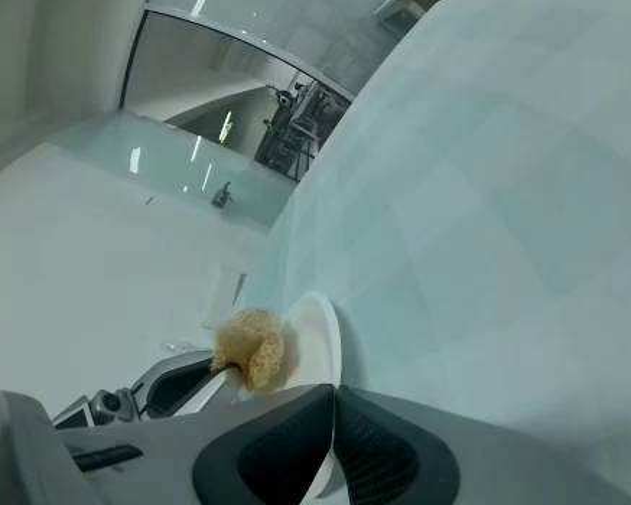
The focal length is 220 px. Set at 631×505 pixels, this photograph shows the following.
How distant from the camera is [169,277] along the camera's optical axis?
89.6cm

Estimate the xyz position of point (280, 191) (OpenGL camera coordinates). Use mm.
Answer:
(-283, 499, -1751)

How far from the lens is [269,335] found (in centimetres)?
16.9

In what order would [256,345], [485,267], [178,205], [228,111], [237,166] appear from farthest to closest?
[228,111] → [237,166] → [178,205] → [256,345] → [485,267]

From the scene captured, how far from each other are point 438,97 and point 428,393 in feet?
0.662

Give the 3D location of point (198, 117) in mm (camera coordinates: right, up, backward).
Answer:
(-1626, 1875, -2630)

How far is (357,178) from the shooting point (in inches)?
8.45

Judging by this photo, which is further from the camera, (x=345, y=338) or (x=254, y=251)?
(x=254, y=251)

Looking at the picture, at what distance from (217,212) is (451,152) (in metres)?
1.389

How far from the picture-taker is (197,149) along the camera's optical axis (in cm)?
154.7

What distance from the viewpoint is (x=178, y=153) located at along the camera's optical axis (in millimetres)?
1406

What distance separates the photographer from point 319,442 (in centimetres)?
8.1

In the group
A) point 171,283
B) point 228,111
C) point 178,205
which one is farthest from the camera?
point 228,111

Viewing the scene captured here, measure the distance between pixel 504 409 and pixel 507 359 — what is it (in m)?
0.018

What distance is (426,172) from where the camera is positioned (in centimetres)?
12.7

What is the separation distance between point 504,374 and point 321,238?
0.207m

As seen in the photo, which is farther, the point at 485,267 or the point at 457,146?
the point at 457,146

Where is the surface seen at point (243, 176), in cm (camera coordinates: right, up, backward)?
(-55.6, 58.5, -162.1)

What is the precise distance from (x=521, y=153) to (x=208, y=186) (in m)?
1.544

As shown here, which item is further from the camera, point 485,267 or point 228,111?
point 228,111

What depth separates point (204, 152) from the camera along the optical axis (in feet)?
5.131

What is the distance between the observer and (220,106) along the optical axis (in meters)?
3.042

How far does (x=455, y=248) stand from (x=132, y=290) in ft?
3.558
